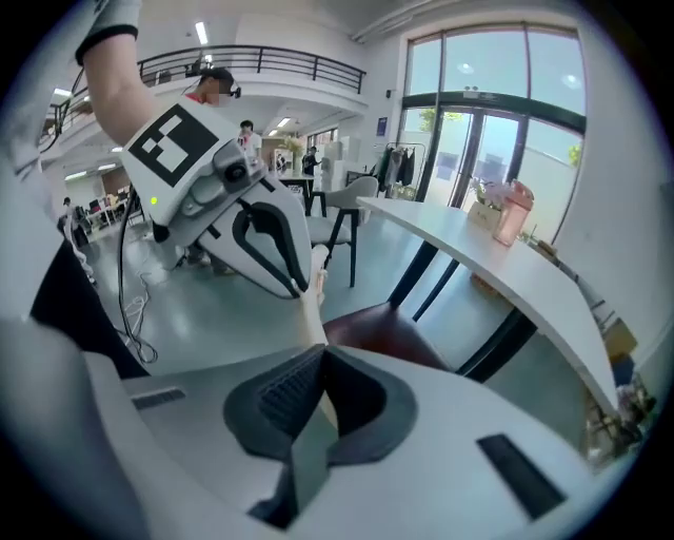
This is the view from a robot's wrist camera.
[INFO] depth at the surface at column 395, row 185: 3.47 meters.
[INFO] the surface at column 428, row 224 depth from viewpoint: 0.32 meters.
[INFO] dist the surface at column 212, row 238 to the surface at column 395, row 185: 4.25 meters.
